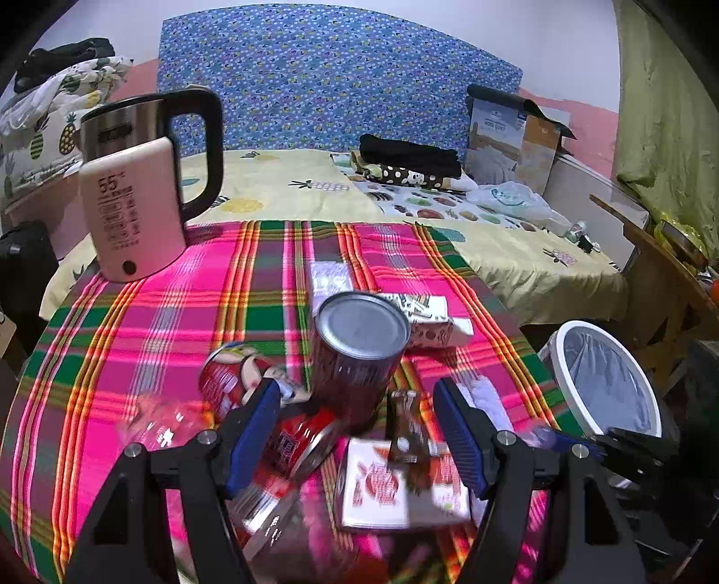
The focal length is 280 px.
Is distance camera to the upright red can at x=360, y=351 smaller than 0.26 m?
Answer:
Yes
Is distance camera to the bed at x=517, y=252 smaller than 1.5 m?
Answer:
Yes
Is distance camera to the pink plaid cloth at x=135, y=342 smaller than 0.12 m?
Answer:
No
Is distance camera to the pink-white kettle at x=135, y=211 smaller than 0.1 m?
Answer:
No
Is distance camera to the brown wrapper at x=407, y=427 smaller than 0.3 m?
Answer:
Yes
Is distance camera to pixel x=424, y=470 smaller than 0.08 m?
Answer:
No
